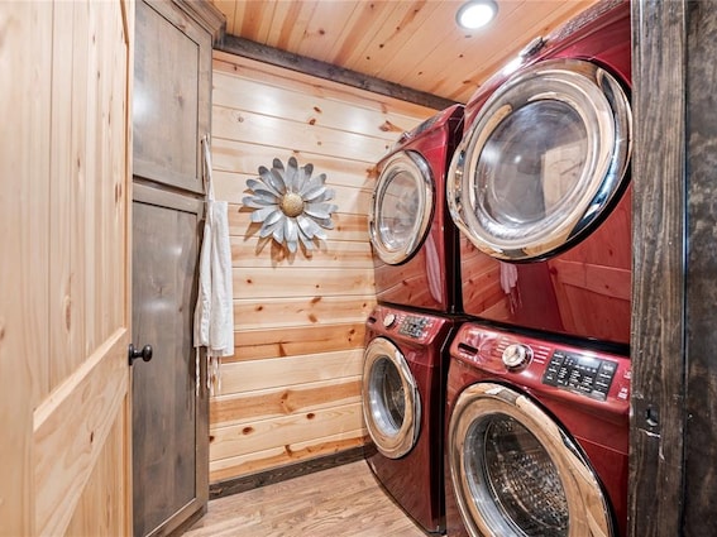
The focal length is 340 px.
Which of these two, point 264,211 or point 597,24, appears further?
point 264,211

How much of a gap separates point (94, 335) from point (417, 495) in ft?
4.76

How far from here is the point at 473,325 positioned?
1.26 metres

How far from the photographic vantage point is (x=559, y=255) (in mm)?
938

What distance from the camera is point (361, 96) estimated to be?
214cm

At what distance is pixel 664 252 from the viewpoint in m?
0.59

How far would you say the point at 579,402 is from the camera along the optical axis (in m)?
0.82

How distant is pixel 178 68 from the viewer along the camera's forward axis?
144 centimetres

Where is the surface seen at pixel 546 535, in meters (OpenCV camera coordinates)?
(0.57, 0.81, 1.01)

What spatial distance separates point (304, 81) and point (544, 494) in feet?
7.28

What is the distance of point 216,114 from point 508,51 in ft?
5.36

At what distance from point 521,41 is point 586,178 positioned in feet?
4.52

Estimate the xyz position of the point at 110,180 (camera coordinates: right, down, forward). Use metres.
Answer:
(-0.53, -0.19, 0.74)

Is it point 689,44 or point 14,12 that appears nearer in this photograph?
point 14,12

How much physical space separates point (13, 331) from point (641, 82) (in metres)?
1.02

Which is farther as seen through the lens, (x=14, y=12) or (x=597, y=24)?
(x=597, y=24)

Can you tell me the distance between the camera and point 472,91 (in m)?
2.33

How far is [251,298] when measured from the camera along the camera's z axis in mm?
1851

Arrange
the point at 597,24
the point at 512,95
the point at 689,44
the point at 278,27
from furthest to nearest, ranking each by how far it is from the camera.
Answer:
the point at 278,27
the point at 512,95
the point at 597,24
the point at 689,44

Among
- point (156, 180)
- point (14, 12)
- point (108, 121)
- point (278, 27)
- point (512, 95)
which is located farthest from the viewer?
point (278, 27)

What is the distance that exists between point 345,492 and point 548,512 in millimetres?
1109

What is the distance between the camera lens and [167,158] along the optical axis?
138 cm

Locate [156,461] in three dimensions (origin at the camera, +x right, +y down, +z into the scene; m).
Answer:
(-0.80, 0.77, 1.35)
